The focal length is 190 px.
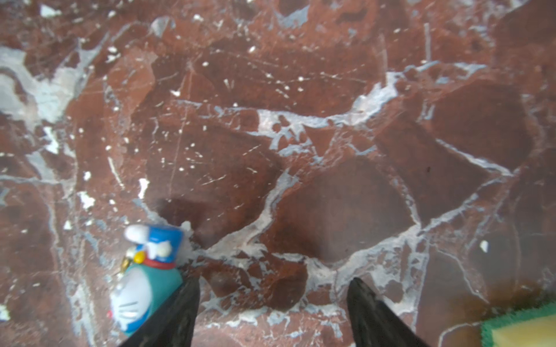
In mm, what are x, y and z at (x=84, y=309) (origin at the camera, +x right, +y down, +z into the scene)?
(-99, 67, 103)

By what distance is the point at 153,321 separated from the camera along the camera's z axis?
6.7 centimetres

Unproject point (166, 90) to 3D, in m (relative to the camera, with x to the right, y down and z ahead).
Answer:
(-0.054, -0.041, 0.102)

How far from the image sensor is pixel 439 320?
125 mm

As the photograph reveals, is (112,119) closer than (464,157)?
Yes

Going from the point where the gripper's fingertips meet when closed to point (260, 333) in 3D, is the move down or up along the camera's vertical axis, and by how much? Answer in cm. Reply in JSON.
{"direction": "down", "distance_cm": 3.6}

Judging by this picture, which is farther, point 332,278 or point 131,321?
point 332,278

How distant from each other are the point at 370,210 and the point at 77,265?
16.3 cm

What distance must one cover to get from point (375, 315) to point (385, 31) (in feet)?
0.439

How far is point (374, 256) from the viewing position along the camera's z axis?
118 mm

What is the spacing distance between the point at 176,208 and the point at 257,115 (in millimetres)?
64

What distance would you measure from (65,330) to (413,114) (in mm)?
223

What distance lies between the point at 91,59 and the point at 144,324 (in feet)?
0.381

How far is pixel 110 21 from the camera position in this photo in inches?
3.83

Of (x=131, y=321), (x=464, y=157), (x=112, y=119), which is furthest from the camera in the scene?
(x=464, y=157)

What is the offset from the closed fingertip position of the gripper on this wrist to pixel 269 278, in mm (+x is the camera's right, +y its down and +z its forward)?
(0, 5, 18)

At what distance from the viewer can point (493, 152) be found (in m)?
0.123

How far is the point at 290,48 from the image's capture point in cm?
10.7

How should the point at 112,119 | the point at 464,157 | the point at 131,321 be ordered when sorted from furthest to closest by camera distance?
the point at 464,157, the point at 112,119, the point at 131,321

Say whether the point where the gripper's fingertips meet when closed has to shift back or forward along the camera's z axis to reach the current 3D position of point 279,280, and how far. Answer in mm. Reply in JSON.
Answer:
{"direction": "forward", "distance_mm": 19}

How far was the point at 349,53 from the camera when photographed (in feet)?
0.362

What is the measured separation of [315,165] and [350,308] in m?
0.067

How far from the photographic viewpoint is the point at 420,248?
0.121m

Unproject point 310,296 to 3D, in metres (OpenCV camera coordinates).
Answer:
(0.023, 0.068, 0.115)

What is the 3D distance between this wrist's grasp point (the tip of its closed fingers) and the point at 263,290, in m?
0.022

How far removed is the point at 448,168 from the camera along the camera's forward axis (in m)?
0.120
